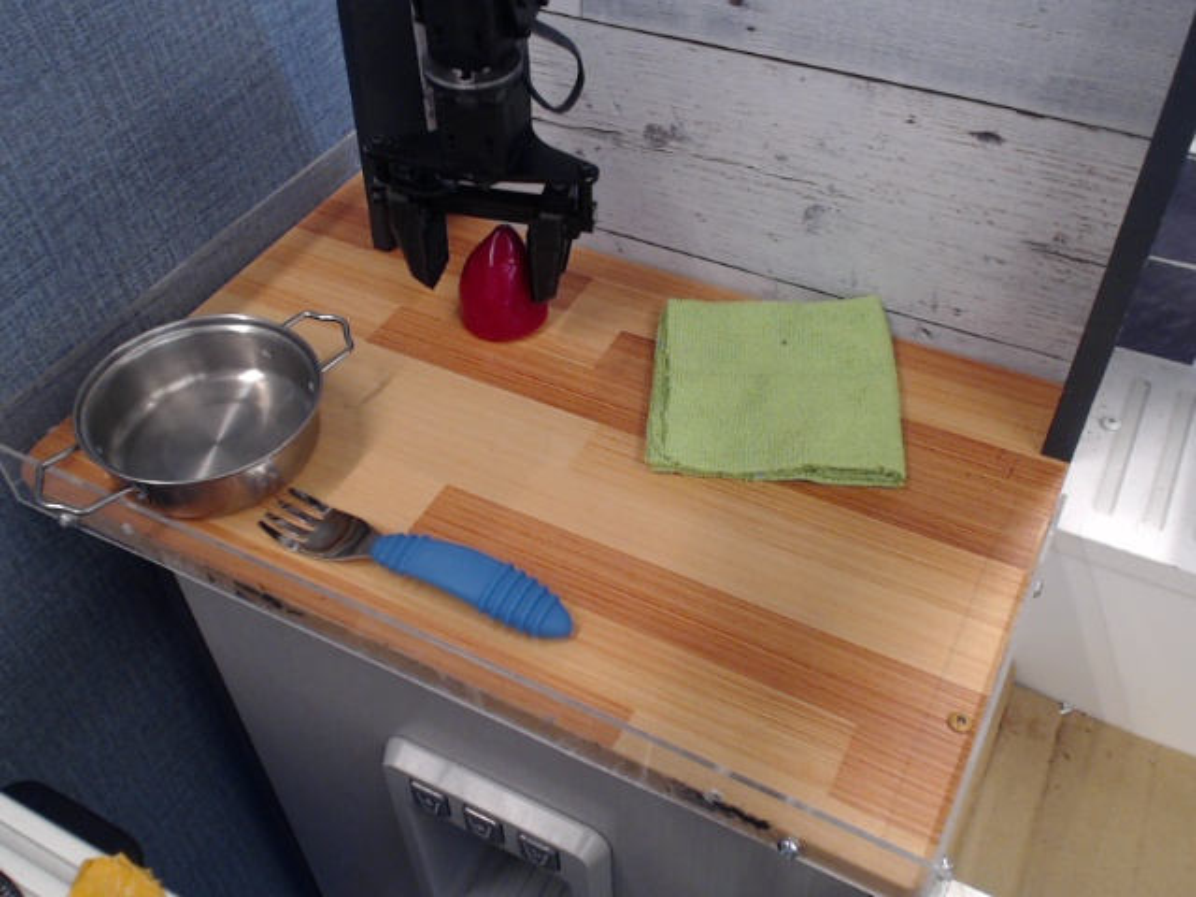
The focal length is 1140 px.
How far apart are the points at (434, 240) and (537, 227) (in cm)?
6.4
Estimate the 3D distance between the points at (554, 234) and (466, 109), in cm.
6.4
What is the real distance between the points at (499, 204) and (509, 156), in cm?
2.4
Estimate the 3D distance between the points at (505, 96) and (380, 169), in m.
0.07
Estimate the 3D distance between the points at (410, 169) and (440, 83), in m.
0.06
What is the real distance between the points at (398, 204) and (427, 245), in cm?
2.8
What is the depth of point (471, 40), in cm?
43.0
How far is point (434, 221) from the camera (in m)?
0.52
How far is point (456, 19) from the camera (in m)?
0.42
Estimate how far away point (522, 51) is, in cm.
46.8
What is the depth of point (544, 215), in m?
0.48
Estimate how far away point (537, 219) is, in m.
0.48
